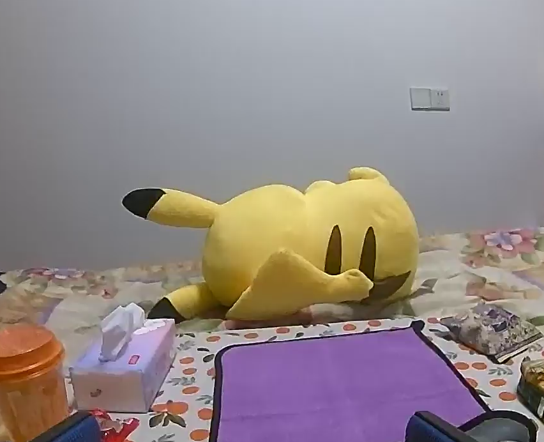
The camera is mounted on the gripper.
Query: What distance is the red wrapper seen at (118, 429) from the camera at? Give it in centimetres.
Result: 43.9
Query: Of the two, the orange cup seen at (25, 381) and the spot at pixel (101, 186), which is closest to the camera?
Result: orange cup seen at (25, 381)
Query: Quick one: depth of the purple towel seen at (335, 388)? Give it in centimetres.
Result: 52.3
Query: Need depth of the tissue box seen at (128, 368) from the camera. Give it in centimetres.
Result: 48.4
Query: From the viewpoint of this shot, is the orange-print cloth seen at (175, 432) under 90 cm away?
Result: yes
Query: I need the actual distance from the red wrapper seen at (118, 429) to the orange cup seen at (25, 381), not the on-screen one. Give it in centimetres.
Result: 14.1
